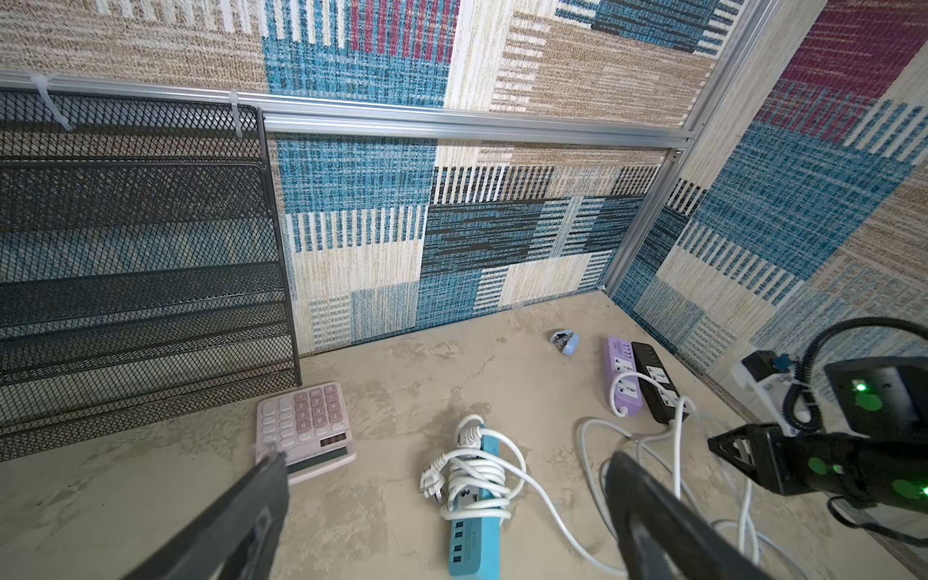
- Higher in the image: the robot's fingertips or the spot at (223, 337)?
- The spot at (223, 337)
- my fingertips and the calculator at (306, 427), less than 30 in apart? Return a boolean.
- True
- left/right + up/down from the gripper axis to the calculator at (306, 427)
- Left by 7.9 in / down by 11.4 in
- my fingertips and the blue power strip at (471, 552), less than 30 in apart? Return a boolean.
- True
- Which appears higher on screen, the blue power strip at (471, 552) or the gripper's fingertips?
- The gripper's fingertips
